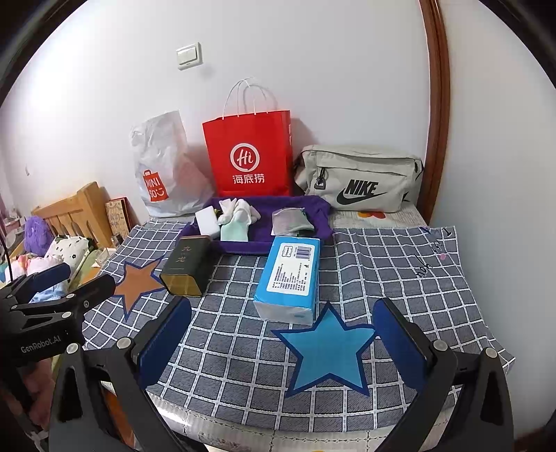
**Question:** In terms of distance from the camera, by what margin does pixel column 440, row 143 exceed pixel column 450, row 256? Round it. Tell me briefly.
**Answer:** Depth-wise, pixel column 440, row 143 exceeds pixel column 450, row 256 by 11cm.

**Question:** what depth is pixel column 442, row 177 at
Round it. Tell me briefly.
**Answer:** Pixel column 442, row 177 lies at roughly 56cm from the camera.

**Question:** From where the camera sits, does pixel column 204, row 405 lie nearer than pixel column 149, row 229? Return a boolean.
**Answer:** true

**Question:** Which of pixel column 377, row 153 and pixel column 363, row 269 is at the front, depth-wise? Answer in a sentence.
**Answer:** When pixel column 377, row 153 and pixel column 363, row 269 are compared by distance to the camera, the closer is pixel column 363, row 269.

